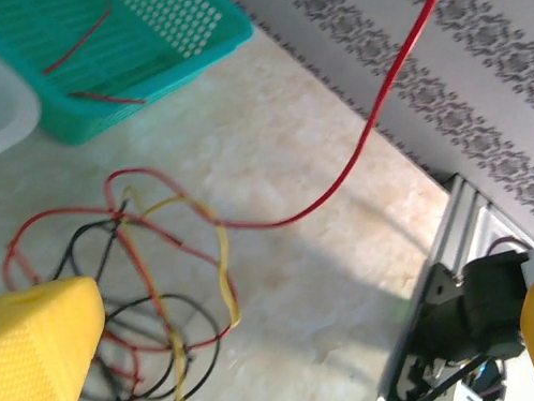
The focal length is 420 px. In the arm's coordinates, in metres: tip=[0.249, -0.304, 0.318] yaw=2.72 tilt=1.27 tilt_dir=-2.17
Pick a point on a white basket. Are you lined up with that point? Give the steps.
White basket: at (4, 102)
Spot straight below the gripper: below the picture
Offset right in the picture ≈ -0.145 m
Offset up in the picture ≈ 0.196 m
Picture right, in the arm's axes = (cos(yaw), sin(yaw)) = (cos(2.72), sin(2.72)) = (-0.912, 0.409)
Picture up, in the arm's axes = (-sin(yaw), cos(yaw)) = (-0.409, -0.912)
Move = offset right * picture right + offset up * picture up = -0.145 * (-0.912, 0.409) + 0.196 * (-0.409, -0.912) = (0.052, -0.238) m
New position = tip + move = (0.249, -0.304) + (0.052, -0.238) = (0.301, -0.542) m
Distance to move = sqrt(0.052^2 + (-0.238)^2) = 0.244 m
Lined up (within 0.02 m)? 0.244 >= 0.02, so no
